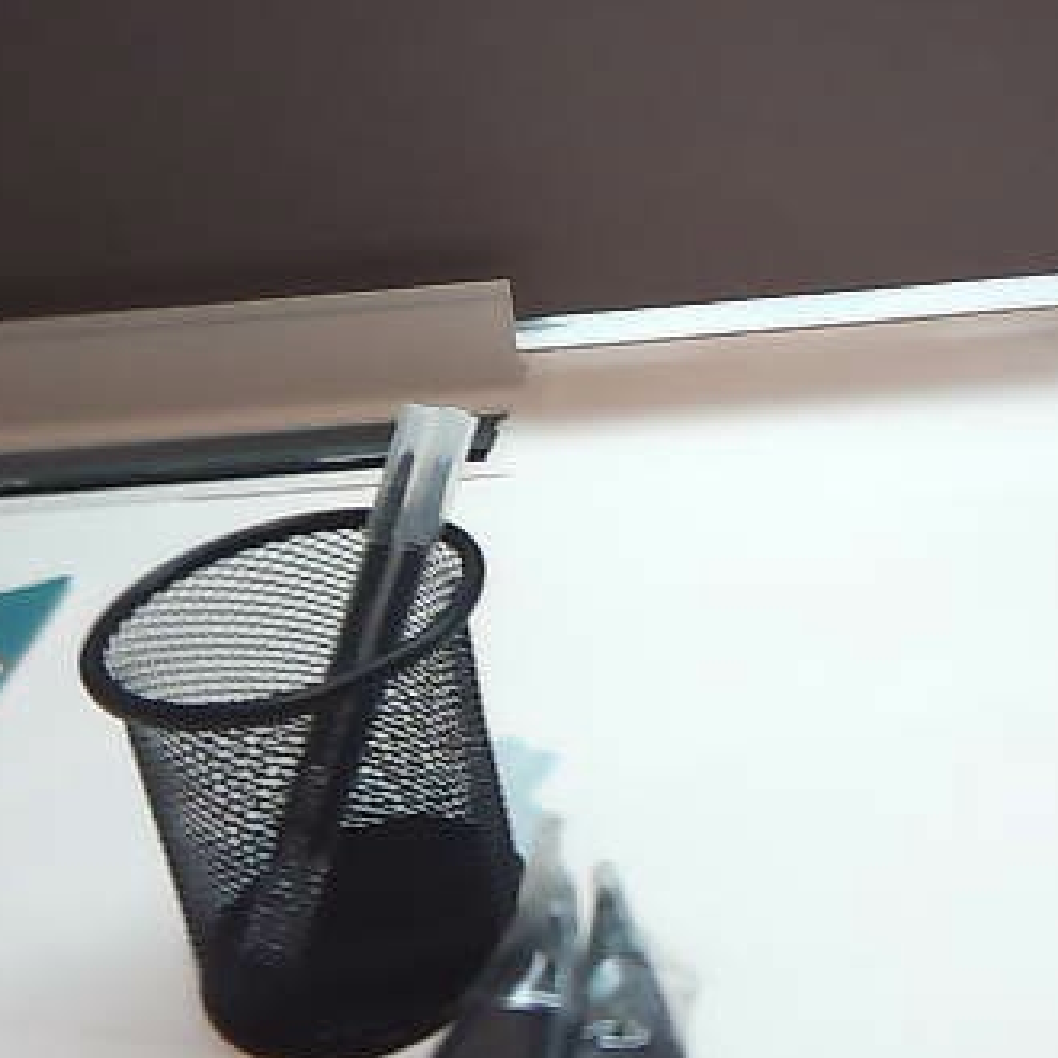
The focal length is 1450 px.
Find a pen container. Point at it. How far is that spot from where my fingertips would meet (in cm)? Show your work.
Where the fingertips would meet: at (578, 915), depth: about 9.6 cm
Pen container: at (344, 905), depth: about 32.9 cm
Ahead = object depth - fingertip depth = 32.9 - 9.6 = 23.3 cm
Right of the fingertips: about -7.4 cm
Down from the fingertips: about 8.8 cm
Distance = sqrt(ahead^2 + right^2 + down^2) = sqrt(23.3^2 + (-7.4)^2 + 8.8^2) = 26.0 cm
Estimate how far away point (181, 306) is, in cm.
76.1
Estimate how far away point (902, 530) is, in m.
0.544
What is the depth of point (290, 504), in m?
0.625
